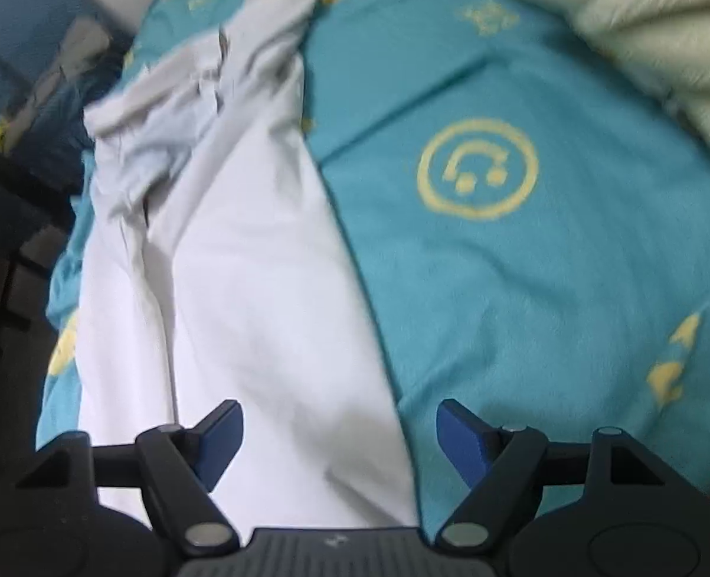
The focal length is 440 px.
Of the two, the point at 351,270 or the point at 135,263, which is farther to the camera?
the point at 135,263

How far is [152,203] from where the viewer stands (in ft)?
1.14

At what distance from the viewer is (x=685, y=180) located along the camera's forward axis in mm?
202

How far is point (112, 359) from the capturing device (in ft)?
1.02

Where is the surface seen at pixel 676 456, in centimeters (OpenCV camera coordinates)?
(14.1, 7.1, 14.3)

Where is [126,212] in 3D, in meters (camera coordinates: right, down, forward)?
(-0.193, -0.066, 0.335)

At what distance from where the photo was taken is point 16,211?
1.00 meters

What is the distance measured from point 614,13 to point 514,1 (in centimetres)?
19.9

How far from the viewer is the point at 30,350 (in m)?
1.25

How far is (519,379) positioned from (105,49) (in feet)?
3.90

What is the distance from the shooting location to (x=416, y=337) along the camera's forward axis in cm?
21.5

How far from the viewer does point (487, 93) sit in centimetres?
27.4

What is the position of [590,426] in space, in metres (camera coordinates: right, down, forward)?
(0.104, 0.059, 0.167)

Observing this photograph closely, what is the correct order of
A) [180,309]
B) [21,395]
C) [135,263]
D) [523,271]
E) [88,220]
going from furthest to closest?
[21,395], [88,220], [135,263], [180,309], [523,271]

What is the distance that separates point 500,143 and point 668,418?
0.18 m

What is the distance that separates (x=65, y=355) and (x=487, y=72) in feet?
1.46

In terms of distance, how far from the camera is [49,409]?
33.7cm

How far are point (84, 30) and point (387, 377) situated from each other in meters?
1.32

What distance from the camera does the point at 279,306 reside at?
245 millimetres

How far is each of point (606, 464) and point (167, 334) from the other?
0.29 metres

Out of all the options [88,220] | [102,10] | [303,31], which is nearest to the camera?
[303,31]

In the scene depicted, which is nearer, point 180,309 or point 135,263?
point 180,309

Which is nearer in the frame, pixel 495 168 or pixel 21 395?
pixel 495 168
